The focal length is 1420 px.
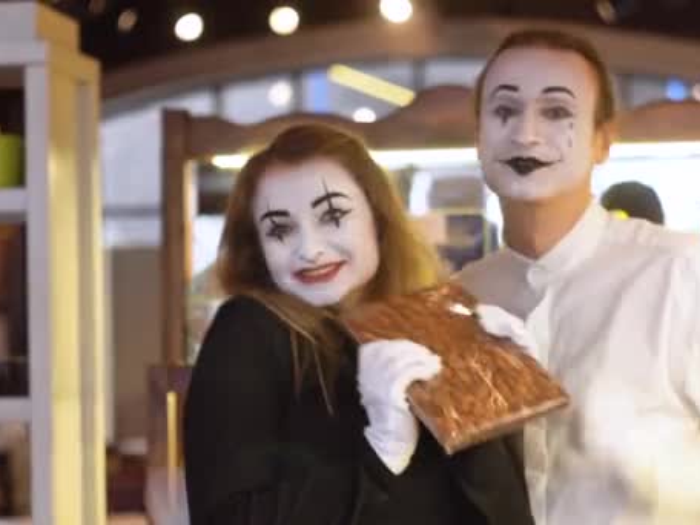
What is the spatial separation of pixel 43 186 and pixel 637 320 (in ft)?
5.24

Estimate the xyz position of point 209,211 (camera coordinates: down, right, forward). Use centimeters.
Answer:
(-10, -28, 287)

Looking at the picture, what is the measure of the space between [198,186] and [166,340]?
321mm

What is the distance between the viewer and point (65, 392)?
2.97 meters

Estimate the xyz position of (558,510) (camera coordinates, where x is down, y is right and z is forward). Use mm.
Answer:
(279, 234, 1595)

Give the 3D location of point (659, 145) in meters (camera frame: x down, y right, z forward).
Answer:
(-0.23, 0.60, 2.78)

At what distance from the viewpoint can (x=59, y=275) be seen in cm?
293

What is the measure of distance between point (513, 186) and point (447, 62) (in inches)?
216

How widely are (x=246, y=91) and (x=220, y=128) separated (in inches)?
201

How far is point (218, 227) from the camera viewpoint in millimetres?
2879

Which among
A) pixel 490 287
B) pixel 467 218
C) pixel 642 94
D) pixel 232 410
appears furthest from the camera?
pixel 642 94

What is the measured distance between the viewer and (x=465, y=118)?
9.16ft

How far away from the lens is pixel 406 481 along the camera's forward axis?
4.80ft

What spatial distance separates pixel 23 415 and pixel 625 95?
15.5 ft

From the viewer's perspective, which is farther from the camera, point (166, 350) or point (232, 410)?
point (166, 350)

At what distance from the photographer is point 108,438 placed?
7.23 meters

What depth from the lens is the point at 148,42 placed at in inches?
268

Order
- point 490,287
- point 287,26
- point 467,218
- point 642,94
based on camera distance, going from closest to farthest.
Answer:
point 490,287 < point 467,218 < point 287,26 < point 642,94

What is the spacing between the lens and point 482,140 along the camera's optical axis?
168 cm

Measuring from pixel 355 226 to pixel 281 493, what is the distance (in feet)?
1.05

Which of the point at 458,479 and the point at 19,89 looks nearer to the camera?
the point at 458,479

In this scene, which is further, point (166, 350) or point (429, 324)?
point (166, 350)

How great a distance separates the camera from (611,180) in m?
2.72
